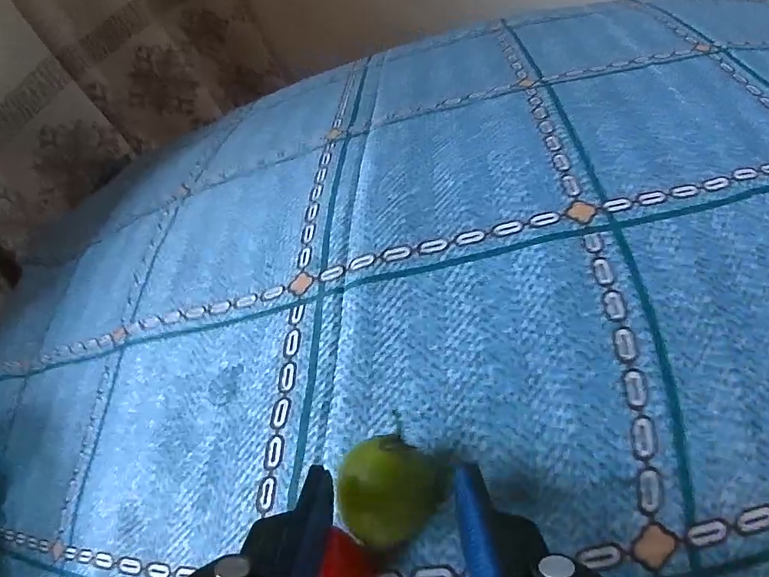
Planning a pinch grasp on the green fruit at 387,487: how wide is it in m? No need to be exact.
roughly 0.03 meters
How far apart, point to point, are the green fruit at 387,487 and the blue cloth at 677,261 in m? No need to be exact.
roughly 0.13 meters
